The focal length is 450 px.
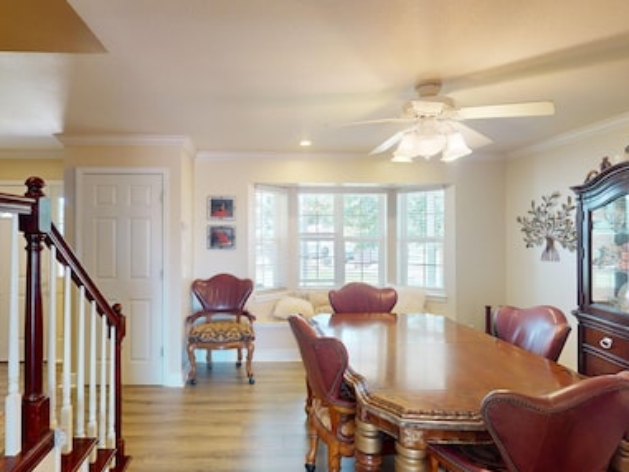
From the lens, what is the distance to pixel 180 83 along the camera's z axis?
2.33m

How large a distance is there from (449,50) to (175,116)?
6.09 feet

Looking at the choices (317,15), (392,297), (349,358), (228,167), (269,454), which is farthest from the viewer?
(228,167)

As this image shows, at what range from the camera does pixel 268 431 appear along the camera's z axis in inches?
115

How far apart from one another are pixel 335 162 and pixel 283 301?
1.53 m

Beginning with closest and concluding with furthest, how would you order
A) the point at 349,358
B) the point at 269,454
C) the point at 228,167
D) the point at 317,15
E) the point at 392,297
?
the point at 317,15, the point at 349,358, the point at 269,454, the point at 392,297, the point at 228,167

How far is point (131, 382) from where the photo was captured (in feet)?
12.2

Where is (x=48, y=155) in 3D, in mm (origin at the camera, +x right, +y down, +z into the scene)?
(-2654, -799, 4141)

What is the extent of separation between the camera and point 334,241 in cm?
511

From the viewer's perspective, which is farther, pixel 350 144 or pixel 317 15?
pixel 350 144

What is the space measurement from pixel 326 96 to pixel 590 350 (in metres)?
2.44

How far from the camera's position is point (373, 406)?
165 centimetres

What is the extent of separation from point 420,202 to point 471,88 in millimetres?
2646

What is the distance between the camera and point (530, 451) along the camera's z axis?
1.37 metres

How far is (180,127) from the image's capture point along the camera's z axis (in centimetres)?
337

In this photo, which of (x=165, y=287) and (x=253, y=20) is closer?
(x=253, y=20)

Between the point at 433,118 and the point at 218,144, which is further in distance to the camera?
the point at 218,144

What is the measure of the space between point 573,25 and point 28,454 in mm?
2393

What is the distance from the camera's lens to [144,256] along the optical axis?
3731 mm

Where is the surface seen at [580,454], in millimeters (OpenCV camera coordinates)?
(768, 642, 1423)

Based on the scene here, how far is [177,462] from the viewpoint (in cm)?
246

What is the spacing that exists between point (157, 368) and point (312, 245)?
2.15m

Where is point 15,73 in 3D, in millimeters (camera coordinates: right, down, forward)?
(-1583, -861, 2173)
